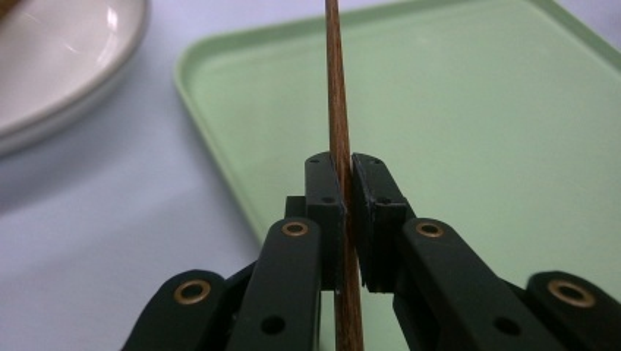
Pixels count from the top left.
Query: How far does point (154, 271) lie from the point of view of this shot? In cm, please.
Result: 13 cm
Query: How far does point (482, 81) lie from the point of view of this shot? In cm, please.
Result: 24 cm
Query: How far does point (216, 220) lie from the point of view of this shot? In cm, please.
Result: 14 cm
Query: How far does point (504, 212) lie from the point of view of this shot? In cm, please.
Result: 19 cm
